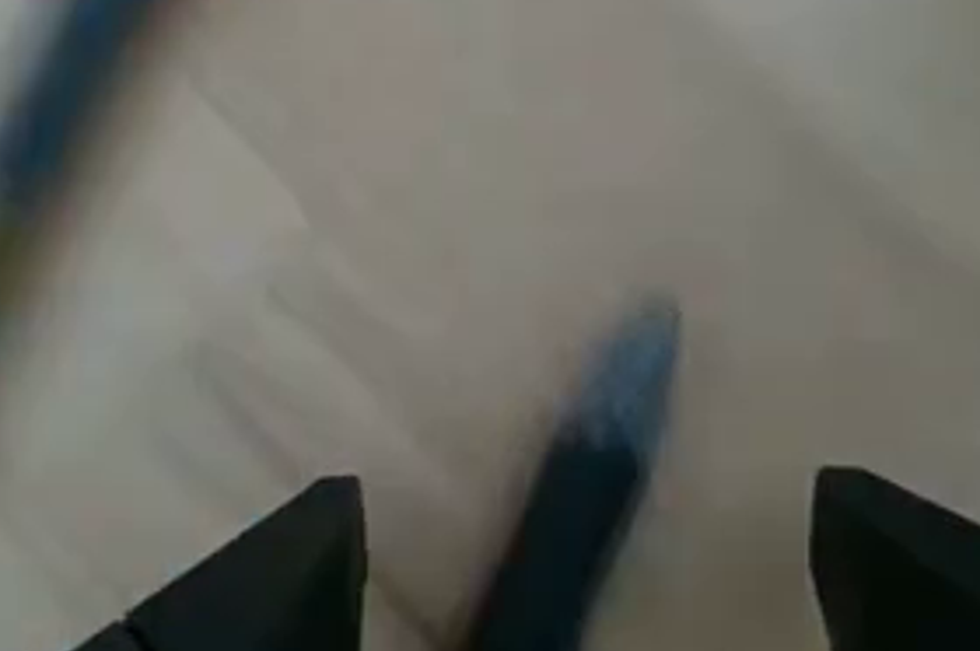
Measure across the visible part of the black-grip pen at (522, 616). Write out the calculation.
Actual size ~ 1.1 cm
Endpoints: (480, 599), (584, 641)
Size in the image = sqrt((584 - 480)**2 + (641 - 599)**2) = 112 px
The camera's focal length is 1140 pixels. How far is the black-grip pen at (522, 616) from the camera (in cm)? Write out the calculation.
Depth = focal length * actual size / size in the image = 1140 * 1.1 / 112 = 11.2 cm
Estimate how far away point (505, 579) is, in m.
0.111
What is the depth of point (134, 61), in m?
0.122
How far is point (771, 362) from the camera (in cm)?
11.3
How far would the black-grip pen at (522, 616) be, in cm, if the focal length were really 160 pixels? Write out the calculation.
Depth = focal length * actual size / size in the image = 160 * 1.1 / 112 = 1.6 cm
